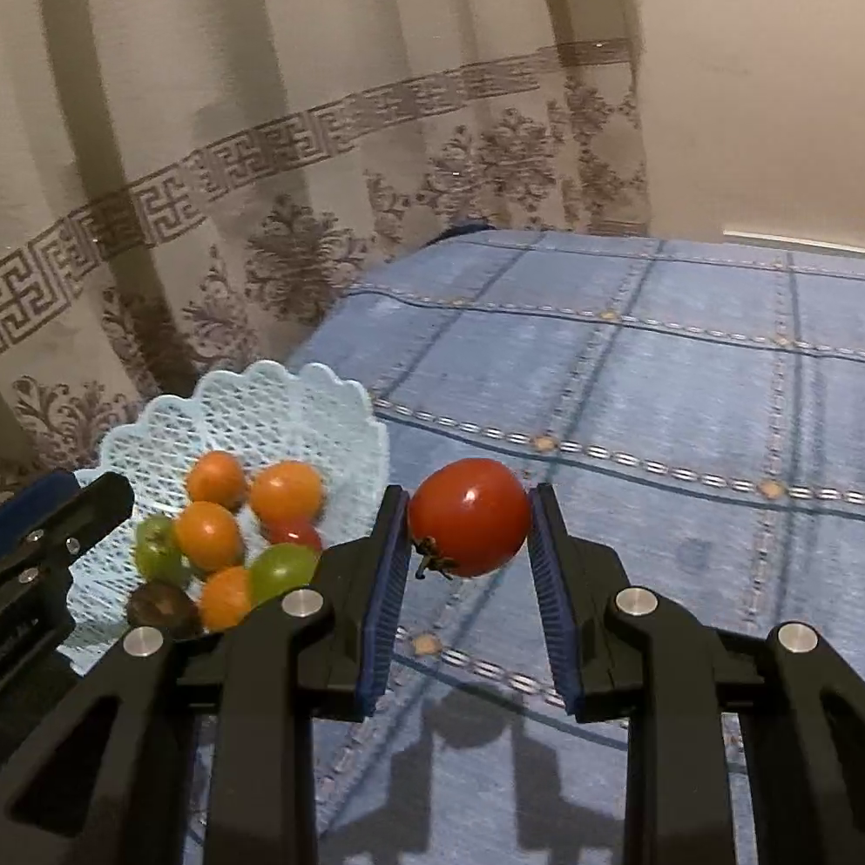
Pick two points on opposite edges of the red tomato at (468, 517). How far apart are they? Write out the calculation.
Physical span ≈ 2.6 cm
Endpoints: (457, 460), (480, 576)
Span in pixels = √((480 - 457)² + (576 - 460)²) = 118 px
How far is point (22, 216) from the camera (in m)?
0.223
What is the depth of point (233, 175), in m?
0.434
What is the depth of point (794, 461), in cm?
24.5
